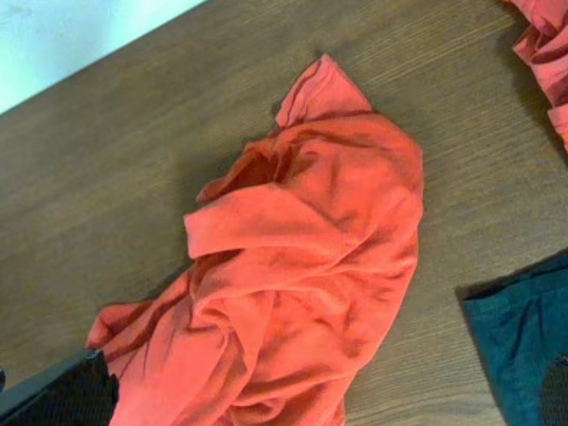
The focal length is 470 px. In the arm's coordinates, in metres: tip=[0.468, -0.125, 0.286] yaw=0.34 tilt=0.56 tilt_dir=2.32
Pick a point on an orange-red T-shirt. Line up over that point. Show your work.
Orange-red T-shirt: pixel (301, 264)
Where the gripper would land: (414, 276)
Error right in the image ~ -0.077 m
Error up in the image ~ 0.011 m
Image right, in the arm's axes = (cos(yaw), sin(yaw)) = (cos(0.34), sin(0.34)) = (0.943, 0.333)
Image up, in the arm's axes = (-sin(yaw), cos(yaw)) = (-0.333, 0.943)
Move = error right * image right + error up * image up = -0.077 * (0.943, 0.333) + 0.011 * (-0.333, 0.943) = (-0.076, -0.015) m
Goal = tip + move = (0.468, -0.125) + (-0.076, -0.015) = (0.392, -0.140) m
Length of the move = sqrt((-0.076)**2 + (-0.015)**2) = 0.077 m
Already lined up (within 0.02 m)? 0.077 >= 0.02, so no
